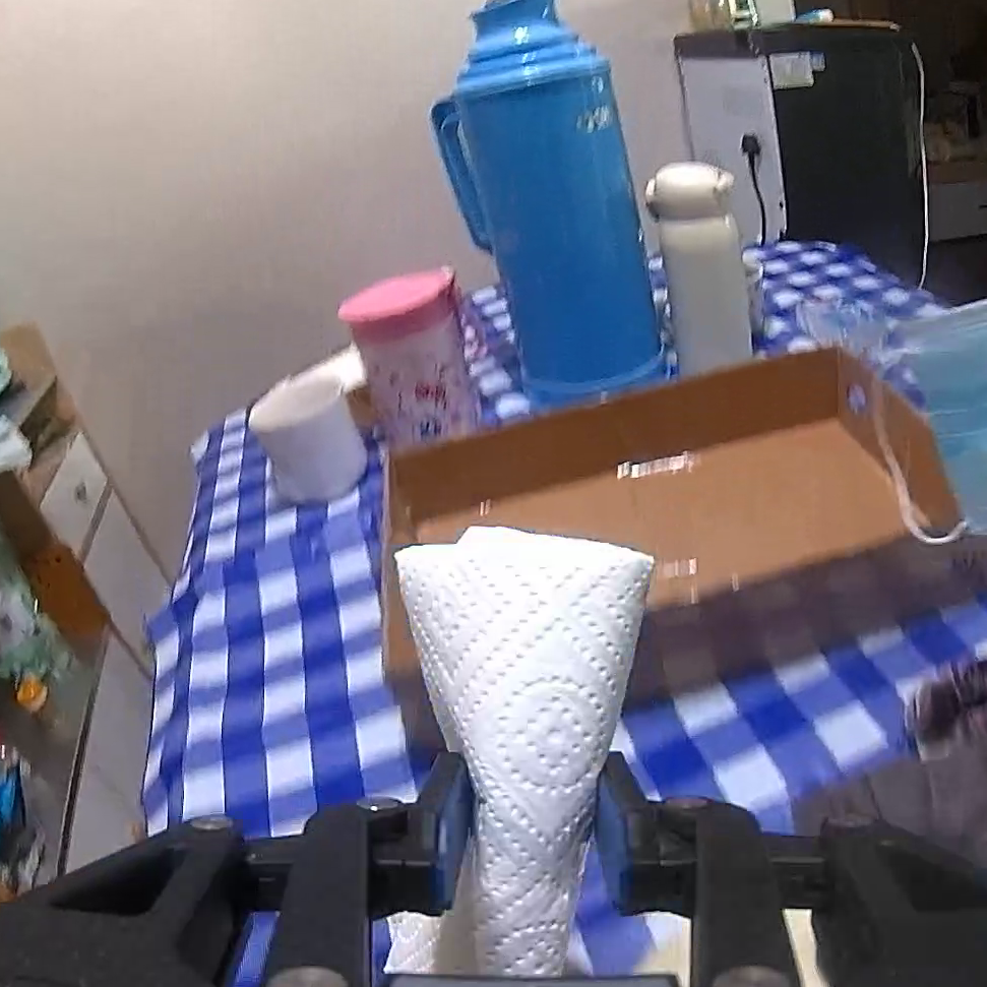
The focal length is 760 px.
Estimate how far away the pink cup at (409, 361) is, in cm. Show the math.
Real size ≈ 8.2 cm
Edges: (365, 373), (463, 347)
Size in pixels = sqrt((463 - 365)^2 + (373 - 347)^2) = 101 px
Depth = focal length * real size / size in pixels = 760 * 8.2 / 101 = 61.7 cm
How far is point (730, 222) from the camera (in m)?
0.539
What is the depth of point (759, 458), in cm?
52.1
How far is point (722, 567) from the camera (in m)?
0.446
